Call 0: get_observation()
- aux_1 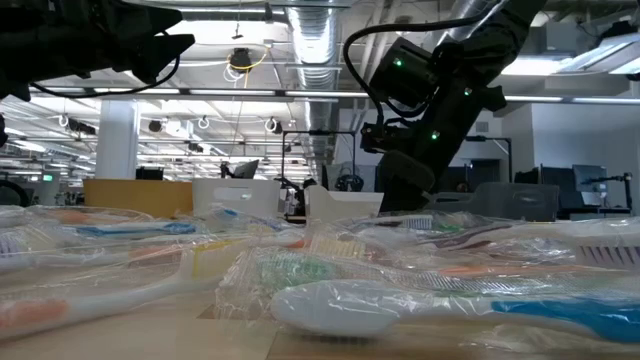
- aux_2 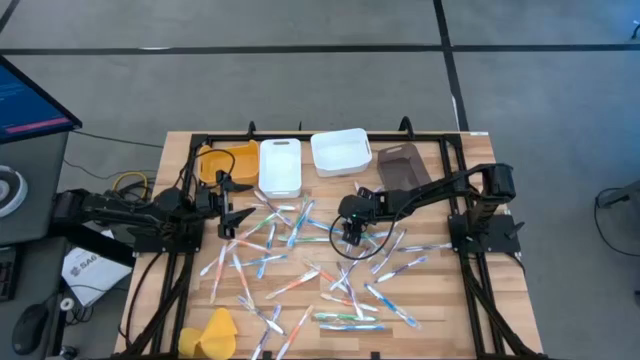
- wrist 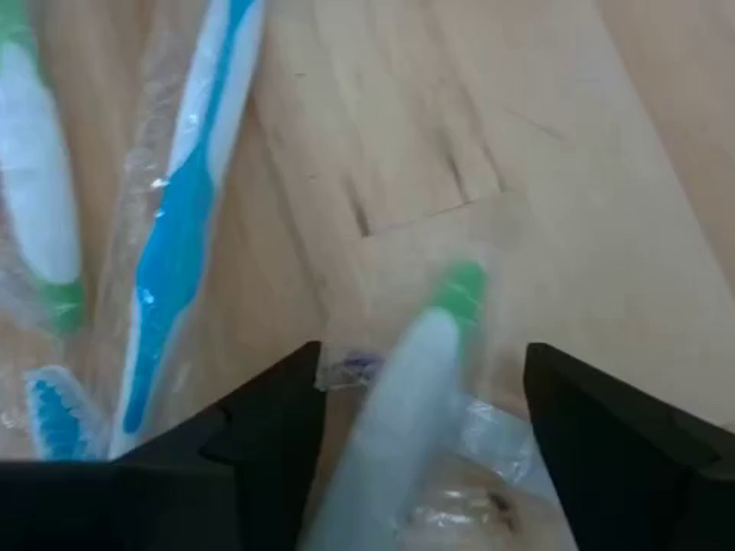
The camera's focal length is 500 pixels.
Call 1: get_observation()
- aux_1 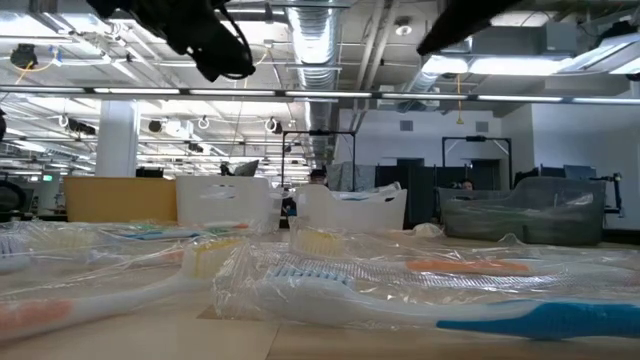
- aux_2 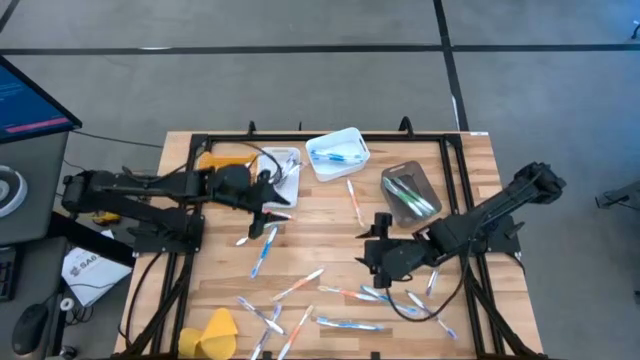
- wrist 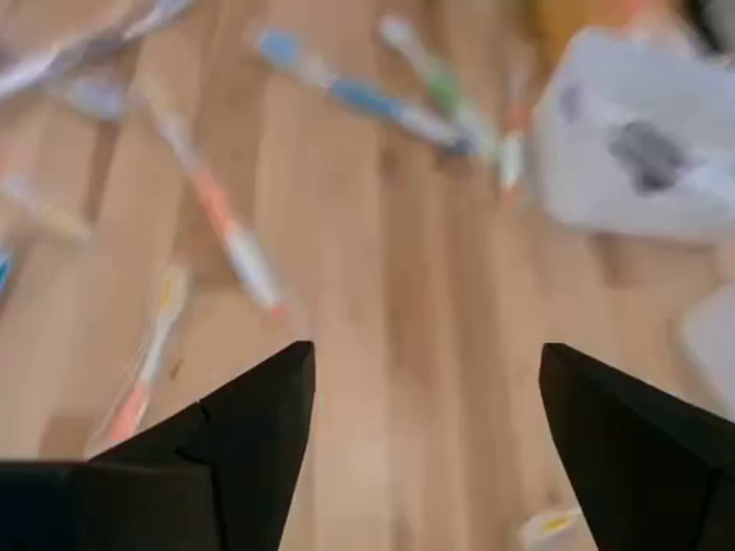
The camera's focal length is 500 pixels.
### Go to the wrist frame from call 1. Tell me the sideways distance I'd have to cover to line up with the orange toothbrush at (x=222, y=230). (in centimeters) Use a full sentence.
To be in line with the orange toothbrush at (x=222, y=230), the fingertips should slide 11.0cm to the left.

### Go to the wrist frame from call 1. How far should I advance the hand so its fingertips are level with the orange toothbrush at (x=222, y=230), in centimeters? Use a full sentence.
The gripper's remaining advance to be level with the orange toothbrush at (x=222, y=230) is 20.7cm.

